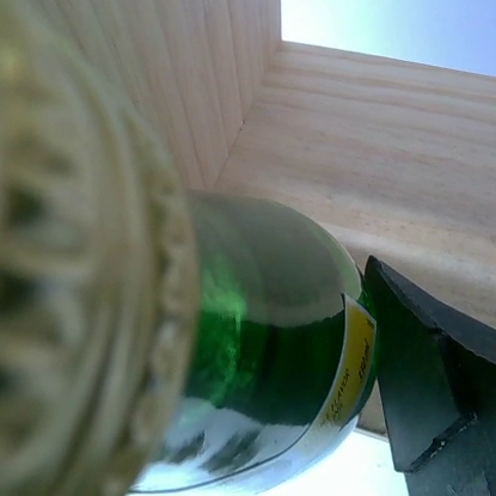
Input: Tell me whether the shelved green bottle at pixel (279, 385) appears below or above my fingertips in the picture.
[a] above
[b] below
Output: b
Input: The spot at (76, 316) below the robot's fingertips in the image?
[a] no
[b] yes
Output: b
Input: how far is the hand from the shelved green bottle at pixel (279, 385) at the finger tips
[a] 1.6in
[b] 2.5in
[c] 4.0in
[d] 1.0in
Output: b
